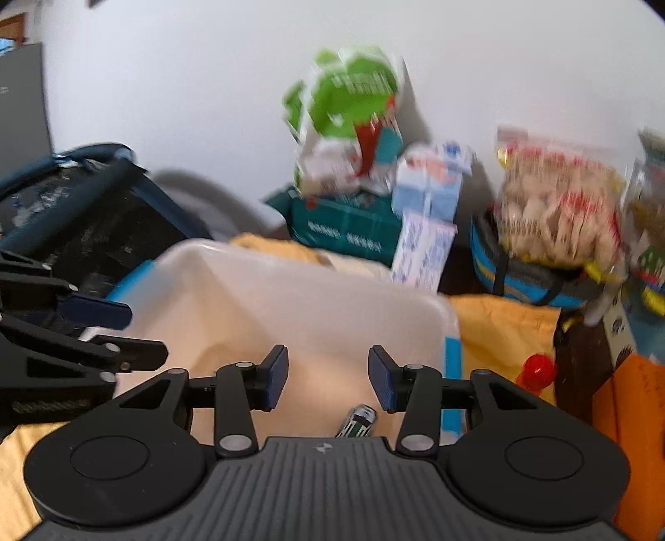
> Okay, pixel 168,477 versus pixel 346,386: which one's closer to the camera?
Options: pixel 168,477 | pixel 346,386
pixel 168,477
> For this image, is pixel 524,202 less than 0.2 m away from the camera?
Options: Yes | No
No
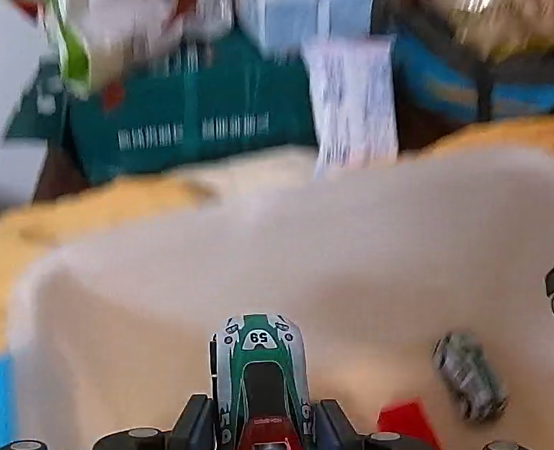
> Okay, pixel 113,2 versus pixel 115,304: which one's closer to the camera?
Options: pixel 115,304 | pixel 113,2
pixel 115,304
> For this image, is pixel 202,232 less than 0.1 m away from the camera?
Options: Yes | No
No
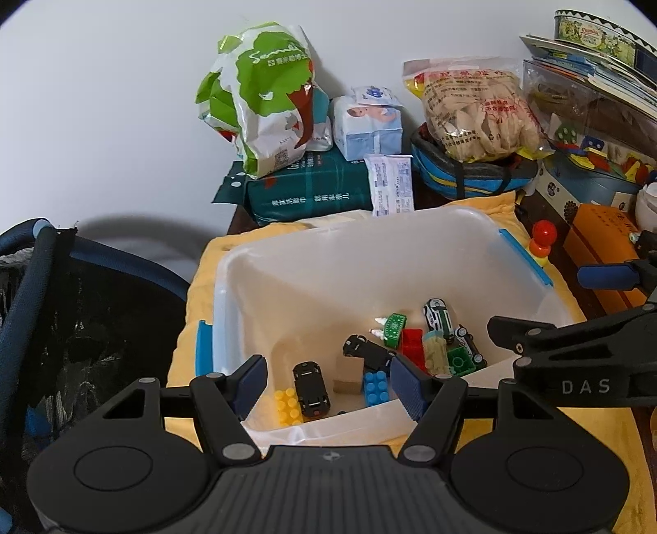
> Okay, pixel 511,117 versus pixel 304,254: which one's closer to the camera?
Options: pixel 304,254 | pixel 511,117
pixel 304,254
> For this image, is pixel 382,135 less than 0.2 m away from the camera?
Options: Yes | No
No
